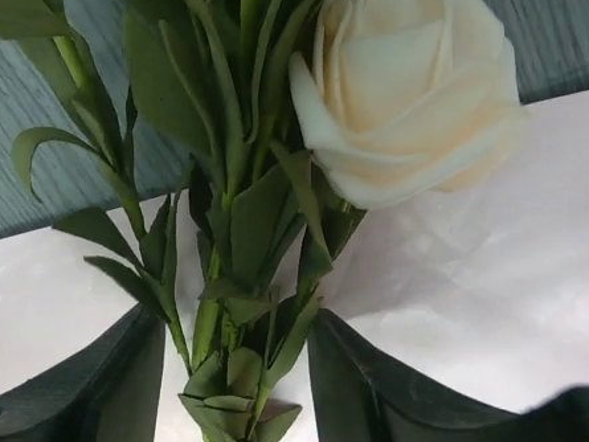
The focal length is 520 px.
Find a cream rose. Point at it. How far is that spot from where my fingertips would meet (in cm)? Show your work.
Where the fingertips would meet: at (234, 321), depth ≈ 14.9 cm
Cream rose: at (404, 85), depth ≈ 8.9 cm
Forward = object depth − fingertip depth = 8.9 − 14.9 = -6.0 cm
Right of the fingertips ≈ 3.1 cm
Down from the fingertips ≈ -4.8 cm
Total distance = √(forward² + right² + down²) = √((-6.0)² + 3.1² + (-4.8)²) = 8.3 cm
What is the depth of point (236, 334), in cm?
13.0
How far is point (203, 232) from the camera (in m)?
0.125
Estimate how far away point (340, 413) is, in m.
0.104
